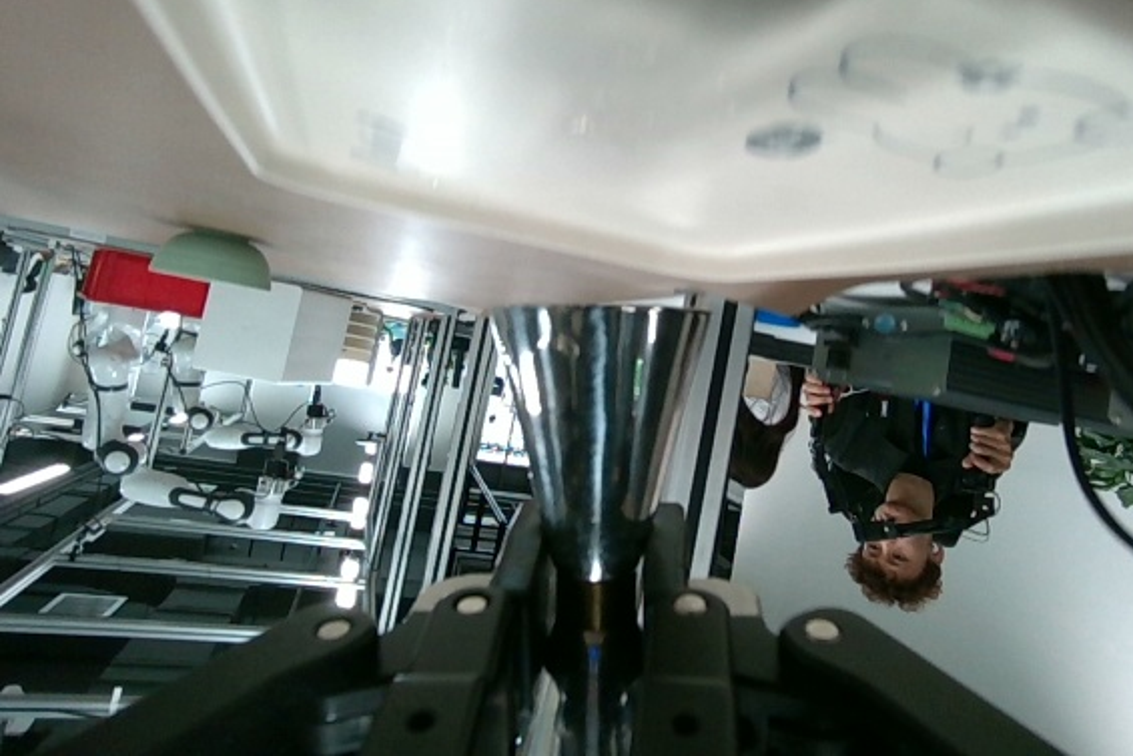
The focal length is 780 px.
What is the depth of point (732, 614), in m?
0.119
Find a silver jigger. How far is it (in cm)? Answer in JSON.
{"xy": [598, 375], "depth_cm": 13.1}
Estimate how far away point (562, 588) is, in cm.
13.5
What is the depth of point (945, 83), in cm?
15.0
